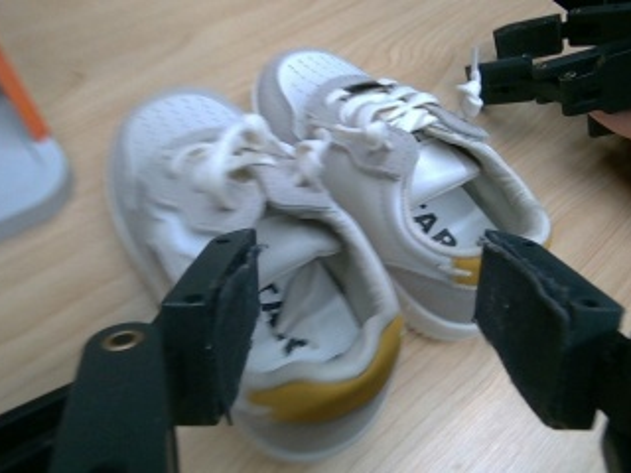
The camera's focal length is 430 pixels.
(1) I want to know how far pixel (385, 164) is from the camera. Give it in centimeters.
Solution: Roughly 14.4cm.
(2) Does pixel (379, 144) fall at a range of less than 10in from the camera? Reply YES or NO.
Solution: YES.
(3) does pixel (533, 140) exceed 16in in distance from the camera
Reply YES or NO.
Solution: NO.
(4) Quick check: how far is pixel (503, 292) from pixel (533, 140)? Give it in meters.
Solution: Roughly 0.208m.
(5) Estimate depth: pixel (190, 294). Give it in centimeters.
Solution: Roughly 7.3cm.
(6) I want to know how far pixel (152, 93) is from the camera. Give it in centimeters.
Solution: Roughly 22.8cm.
